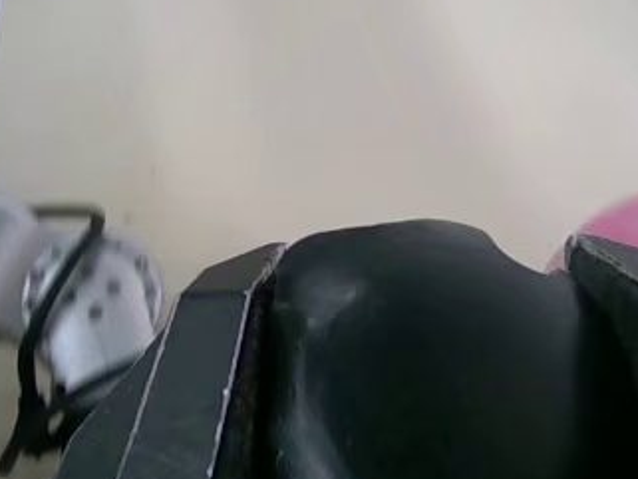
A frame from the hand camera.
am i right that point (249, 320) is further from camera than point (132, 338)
no
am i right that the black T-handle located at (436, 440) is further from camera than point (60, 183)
no
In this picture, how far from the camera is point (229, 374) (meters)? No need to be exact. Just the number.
0.07
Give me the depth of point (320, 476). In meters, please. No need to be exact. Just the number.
0.07
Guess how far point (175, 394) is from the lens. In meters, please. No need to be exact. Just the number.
0.07
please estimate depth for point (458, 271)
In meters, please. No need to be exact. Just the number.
0.08
